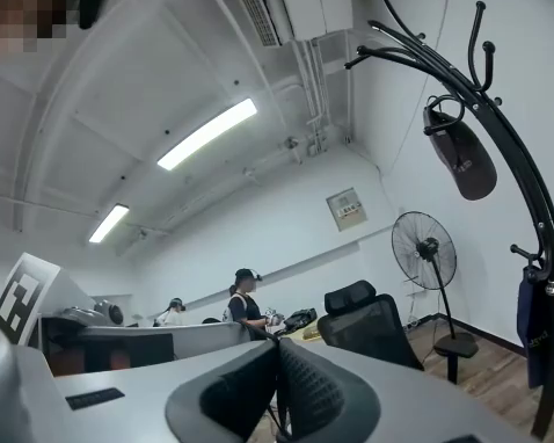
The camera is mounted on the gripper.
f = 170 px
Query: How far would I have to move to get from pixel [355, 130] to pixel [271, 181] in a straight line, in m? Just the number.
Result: 1.69
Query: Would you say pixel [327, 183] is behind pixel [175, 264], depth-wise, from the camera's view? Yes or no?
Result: no
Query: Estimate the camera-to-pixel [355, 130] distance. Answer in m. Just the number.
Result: 2.78
